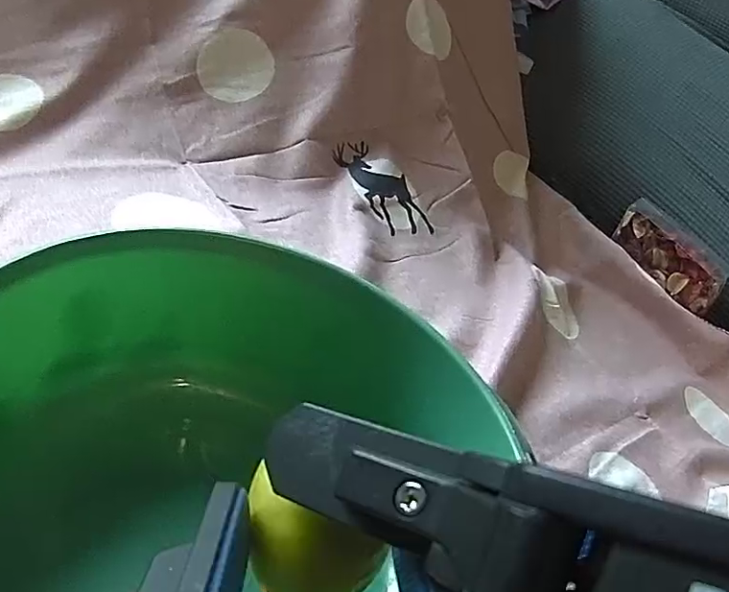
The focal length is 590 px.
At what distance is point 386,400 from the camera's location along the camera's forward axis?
23.8cm

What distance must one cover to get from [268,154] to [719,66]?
22.90 inches

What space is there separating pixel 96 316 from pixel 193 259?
0.151ft

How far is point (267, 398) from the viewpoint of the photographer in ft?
0.83

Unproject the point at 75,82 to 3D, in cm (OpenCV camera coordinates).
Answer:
(-22.4, -17.4, 40.5)

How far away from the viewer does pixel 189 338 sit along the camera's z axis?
9.78 inches

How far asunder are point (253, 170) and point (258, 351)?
0.23 meters

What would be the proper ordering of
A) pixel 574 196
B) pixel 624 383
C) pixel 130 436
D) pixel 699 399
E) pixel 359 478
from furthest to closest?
pixel 574 196, pixel 699 399, pixel 624 383, pixel 130 436, pixel 359 478

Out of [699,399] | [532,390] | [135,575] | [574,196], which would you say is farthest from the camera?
[574,196]

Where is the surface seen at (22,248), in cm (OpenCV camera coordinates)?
(-19.4, -3.1, 29.5)

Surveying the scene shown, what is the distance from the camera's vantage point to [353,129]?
0.49 m

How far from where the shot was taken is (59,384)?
0.22 meters

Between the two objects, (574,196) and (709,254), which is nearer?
(709,254)

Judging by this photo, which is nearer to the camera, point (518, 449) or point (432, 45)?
point (518, 449)

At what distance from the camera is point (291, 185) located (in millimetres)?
451

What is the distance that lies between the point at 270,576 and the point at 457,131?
48.5 centimetres

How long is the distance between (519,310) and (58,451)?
1.011ft

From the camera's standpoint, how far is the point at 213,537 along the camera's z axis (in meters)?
0.09

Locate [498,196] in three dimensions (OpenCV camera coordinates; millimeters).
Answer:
(131, -99, 562)

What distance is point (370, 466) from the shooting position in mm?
85

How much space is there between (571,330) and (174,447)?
1.126 ft

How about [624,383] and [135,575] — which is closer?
[135,575]

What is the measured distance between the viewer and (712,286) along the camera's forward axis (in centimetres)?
49.4
